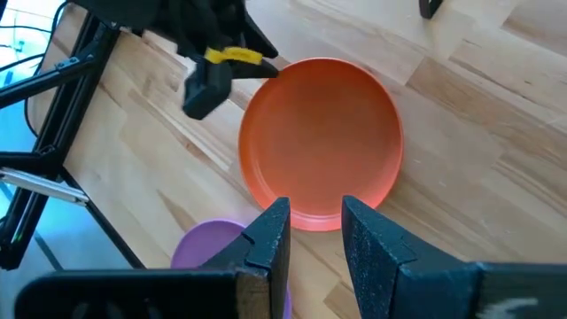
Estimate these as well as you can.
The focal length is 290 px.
The distance from the camera to point (x=483, y=237) comes out to 11.4 inches.
The distance from the camera to point (x=304, y=94) comes out to 14.1 inches.
The distance from the camera to point (x=485, y=22) comes out to 11.4 inches.
The distance from the camera to point (x=206, y=179) comes out to 16.9 inches.
The distance from the camera to point (x=375, y=262) comes out to 2.9 inches.
The distance from the camera to point (x=252, y=252) comes out to 2.5 inches.
